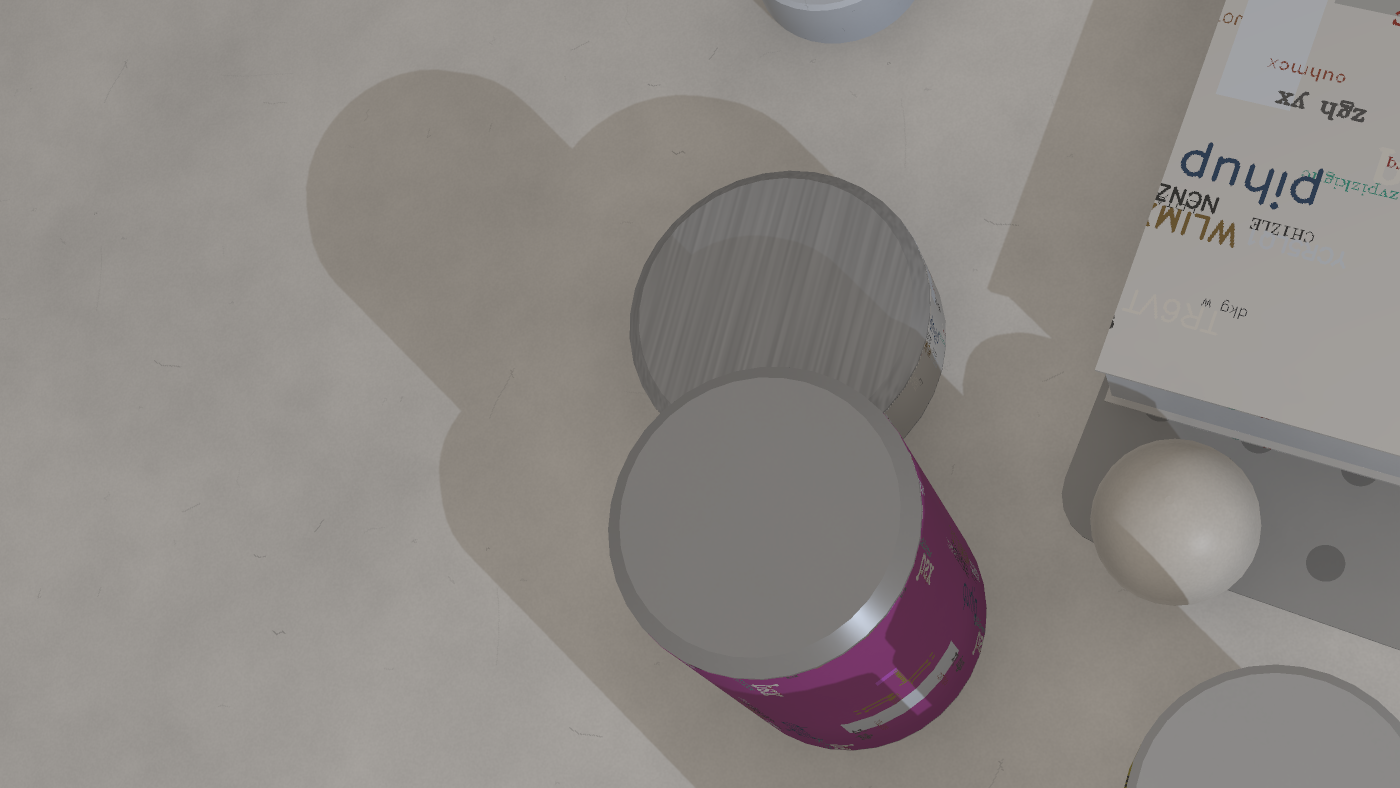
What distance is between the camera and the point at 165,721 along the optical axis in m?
0.632

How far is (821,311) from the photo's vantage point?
0.579 metres

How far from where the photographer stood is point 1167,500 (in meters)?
0.528

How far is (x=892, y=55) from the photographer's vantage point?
0.637 m

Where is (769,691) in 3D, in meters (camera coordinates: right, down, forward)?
(0.016, 0.069, 0.492)

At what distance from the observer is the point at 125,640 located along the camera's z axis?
0.645 meters

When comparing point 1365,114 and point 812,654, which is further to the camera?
point 1365,114

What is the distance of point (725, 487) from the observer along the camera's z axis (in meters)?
0.490

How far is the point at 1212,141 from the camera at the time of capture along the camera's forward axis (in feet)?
1.874

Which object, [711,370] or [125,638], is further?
[125,638]

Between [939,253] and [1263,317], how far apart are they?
100 mm

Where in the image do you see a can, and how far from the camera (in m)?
(791, 294), 0.583 m

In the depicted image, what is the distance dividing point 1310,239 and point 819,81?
0.159 metres

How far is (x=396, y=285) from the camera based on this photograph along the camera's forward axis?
65.8 centimetres

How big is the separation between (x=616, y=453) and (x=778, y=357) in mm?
68

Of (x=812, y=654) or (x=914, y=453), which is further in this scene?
(x=914, y=453)

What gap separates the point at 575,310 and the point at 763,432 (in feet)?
0.524

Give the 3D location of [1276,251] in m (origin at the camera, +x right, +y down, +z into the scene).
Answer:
(0.150, -0.037, 0.557)
